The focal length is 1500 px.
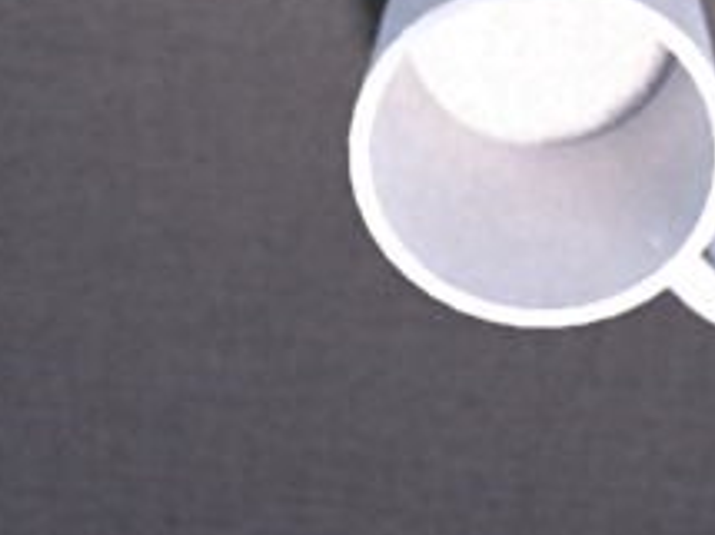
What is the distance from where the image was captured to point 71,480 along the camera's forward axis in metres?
0.480

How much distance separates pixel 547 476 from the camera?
1.514ft

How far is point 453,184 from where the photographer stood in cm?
36.8

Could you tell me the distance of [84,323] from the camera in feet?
1.481

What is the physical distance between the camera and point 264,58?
1.325ft

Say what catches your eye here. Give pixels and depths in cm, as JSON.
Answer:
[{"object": "mug", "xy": [550, 107], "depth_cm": 39.6}]
